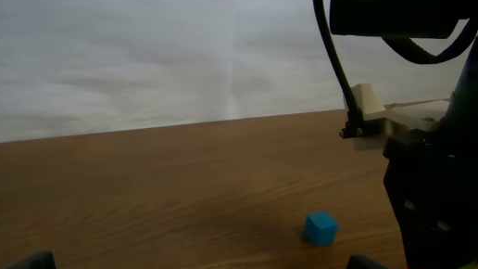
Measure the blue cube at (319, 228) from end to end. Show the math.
True span ≈ 4.3 cm
Edges: (315, 246), (325, 211)
Apparent span = √((325 - 315)² + (246 - 211)²) = 36 px
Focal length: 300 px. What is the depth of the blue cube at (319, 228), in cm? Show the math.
Distance from the camera = focal length · true span / apparent span = 300 · 4.3 / 36 = 35.8 cm
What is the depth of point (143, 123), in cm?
64.1
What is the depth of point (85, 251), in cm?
34.1
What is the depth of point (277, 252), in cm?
34.2
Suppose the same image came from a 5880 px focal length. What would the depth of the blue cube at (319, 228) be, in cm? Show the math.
Distance from the camera = focal length · true span / apparent span = 5880 · 4.3 / 36 = 702.3 cm
